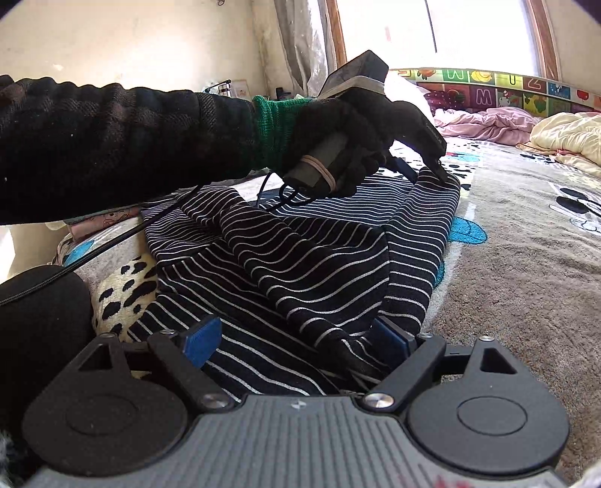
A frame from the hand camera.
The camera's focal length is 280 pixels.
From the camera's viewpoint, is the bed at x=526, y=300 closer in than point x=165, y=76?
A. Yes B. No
A. Yes

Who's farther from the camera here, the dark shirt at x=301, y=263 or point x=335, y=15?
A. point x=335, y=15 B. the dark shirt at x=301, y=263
A. point x=335, y=15

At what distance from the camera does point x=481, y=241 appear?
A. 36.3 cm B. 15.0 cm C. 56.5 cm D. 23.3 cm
D. 23.3 cm

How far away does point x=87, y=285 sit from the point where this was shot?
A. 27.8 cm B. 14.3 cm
A. 27.8 cm

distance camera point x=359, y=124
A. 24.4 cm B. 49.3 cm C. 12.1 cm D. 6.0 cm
A. 24.4 cm

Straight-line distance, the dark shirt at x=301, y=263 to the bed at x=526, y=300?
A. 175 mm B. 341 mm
A. 175 mm

